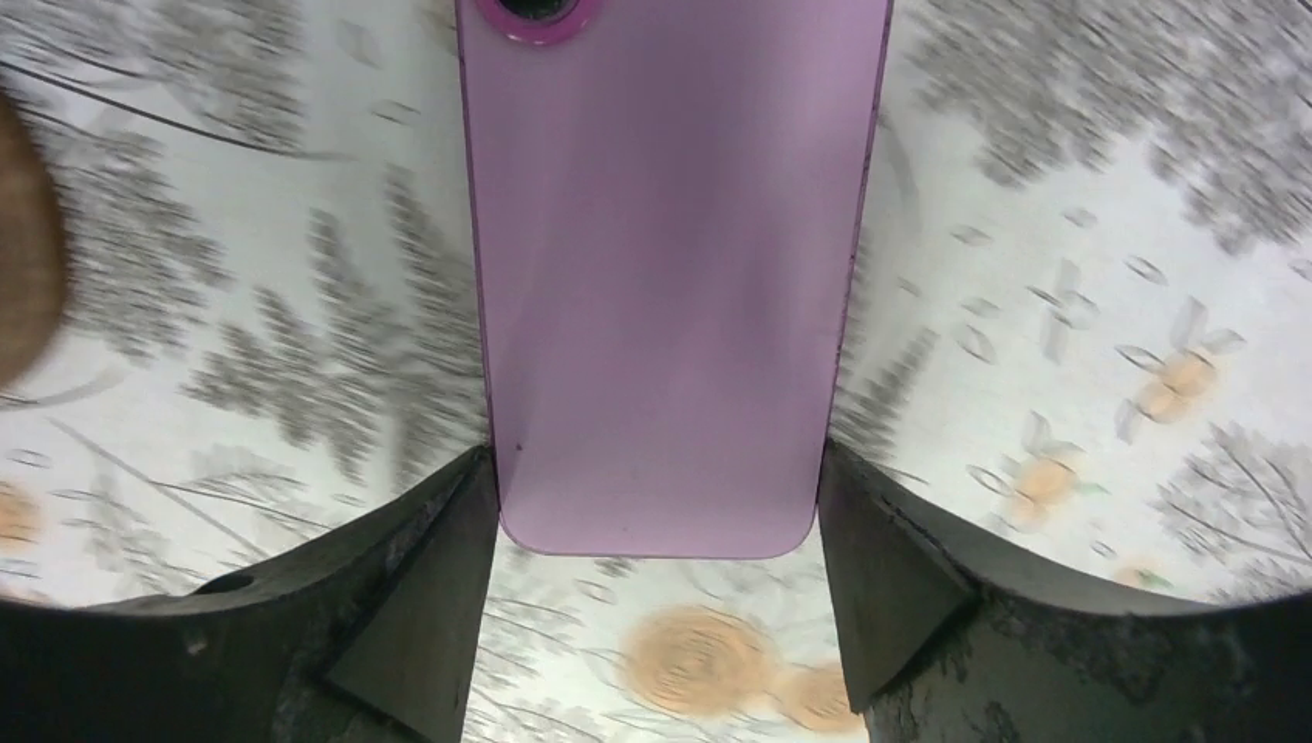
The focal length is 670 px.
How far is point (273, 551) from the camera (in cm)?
16.1
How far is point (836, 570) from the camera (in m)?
0.133
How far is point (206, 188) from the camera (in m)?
0.125
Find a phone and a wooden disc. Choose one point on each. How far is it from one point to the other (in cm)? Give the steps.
Phone: at (672, 116), depth ≈ 11.6 cm
Wooden disc: at (34, 256), depth ≈ 12.6 cm
Gap in the image plane ≈ 12.3 cm
Depth gap = 12.6 − 11.6 = 1.0 cm
Total distance = √(gap in the image plane² + depth gap²) = √(12.3² + 1.0²) = 12.3 cm
